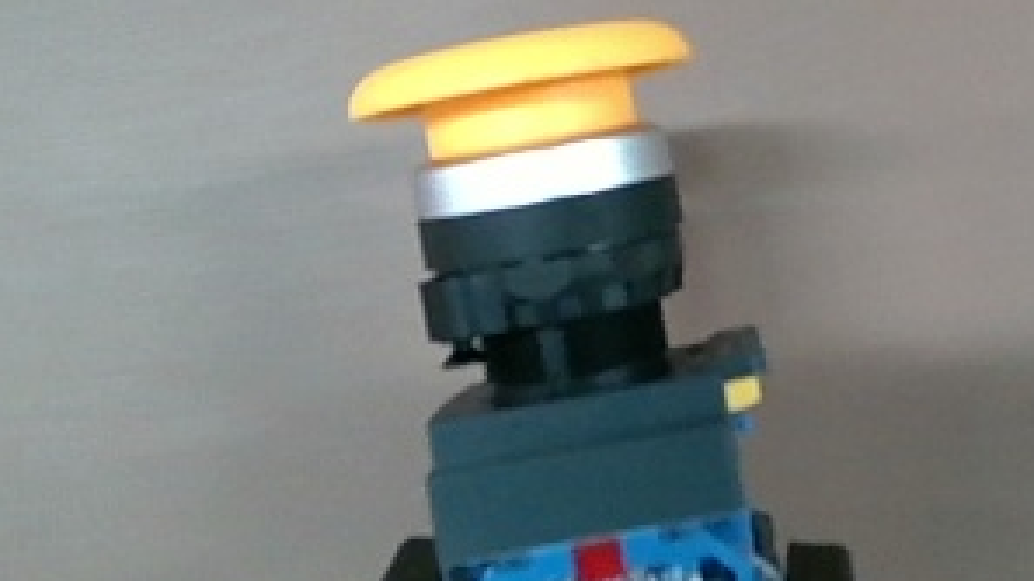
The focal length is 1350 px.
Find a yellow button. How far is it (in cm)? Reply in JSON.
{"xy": [544, 88], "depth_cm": 14.3}
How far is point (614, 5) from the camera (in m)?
0.220
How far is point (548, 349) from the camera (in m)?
0.143
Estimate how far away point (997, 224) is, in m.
0.218
